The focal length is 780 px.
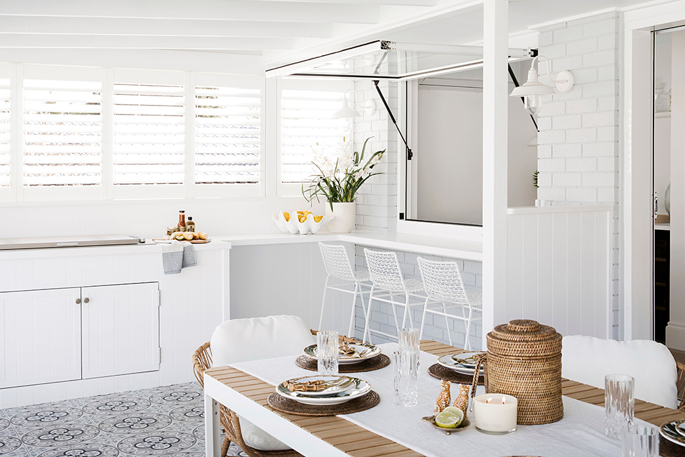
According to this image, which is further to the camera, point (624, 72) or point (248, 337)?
point (624, 72)

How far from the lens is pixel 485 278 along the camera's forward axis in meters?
4.08

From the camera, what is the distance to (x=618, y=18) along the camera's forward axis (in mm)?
4606

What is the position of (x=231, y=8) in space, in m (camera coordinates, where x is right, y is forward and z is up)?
(-0.64, 4.43, 1.26)

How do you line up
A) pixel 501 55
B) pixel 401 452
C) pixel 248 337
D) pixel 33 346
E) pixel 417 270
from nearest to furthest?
pixel 401 452 → pixel 248 337 → pixel 501 55 → pixel 33 346 → pixel 417 270

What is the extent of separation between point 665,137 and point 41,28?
15.2ft

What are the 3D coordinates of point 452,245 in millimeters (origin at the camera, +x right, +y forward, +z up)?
(727, 5188, -114)

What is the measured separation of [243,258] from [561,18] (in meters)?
2.90

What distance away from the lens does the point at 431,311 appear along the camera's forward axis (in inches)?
192

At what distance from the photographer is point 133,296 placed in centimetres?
504

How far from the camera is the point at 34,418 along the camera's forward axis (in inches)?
177

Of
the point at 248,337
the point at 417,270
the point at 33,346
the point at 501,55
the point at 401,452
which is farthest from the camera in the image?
the point at 417,270

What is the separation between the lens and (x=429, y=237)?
5907 millimetres

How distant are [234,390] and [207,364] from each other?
0.69 meters

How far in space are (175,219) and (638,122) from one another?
3.44 meters

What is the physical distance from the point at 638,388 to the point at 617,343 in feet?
0.72

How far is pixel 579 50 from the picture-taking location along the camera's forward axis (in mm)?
4810

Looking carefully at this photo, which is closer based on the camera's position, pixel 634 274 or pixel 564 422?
pixel 564 422

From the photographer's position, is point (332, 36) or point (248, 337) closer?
point (248, 337)

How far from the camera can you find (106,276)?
4959 mm

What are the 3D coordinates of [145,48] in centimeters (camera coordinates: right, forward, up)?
(-141, 548, 128)

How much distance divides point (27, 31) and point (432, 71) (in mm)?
2514

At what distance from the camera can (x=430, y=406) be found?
2.17m
